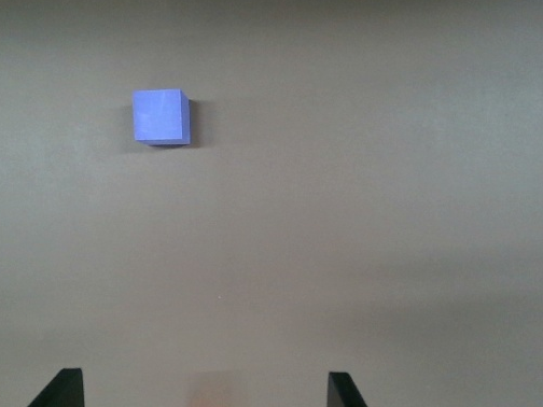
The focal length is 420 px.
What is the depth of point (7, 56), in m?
0.566
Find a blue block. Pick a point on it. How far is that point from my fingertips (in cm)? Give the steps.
Where the fingertips would meet: pixel (209, 379), depth ~ 16.4 cm
Blue block: pixel (161, 110), depth ~ 50.2 cm
Ahead = object depth - fingertip depth = 50.2 - 16.4 = 33.8 cm
Right of the fingertips ~ -8.0 cm
Down from the fingertips ~ -20.2 cm
Straight-line distance = sqrt(ahead**2 + right**2 + down**2) = sqrt(33.8**2 + (-8.0)**2 + (-20.2)**2) = 40.2 cm
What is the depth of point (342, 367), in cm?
58.8
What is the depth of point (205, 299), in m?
0.587
